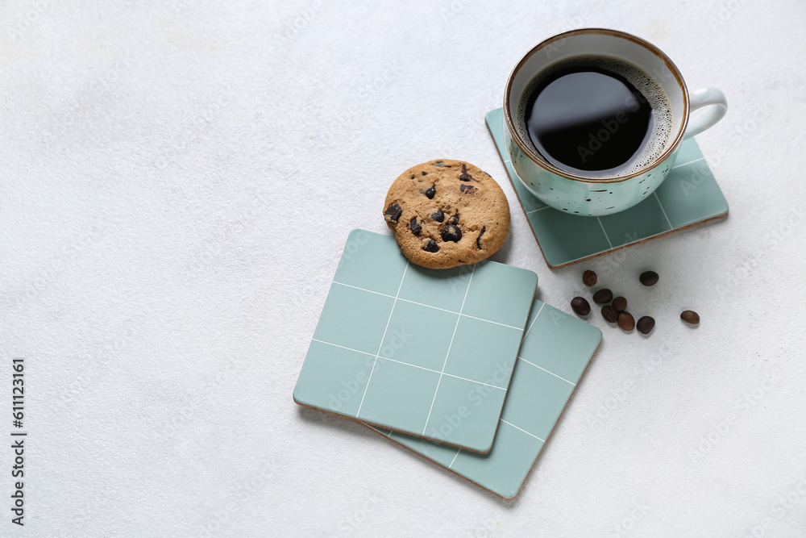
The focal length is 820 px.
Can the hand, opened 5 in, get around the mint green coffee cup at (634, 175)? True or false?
true
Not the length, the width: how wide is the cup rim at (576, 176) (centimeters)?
about 8.4 cm
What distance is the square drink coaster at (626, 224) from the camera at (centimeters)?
about 42.3 cm
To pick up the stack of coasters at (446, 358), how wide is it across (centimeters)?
about 13.2 cm
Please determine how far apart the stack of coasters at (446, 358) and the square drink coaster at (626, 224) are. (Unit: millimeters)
about 116 mm
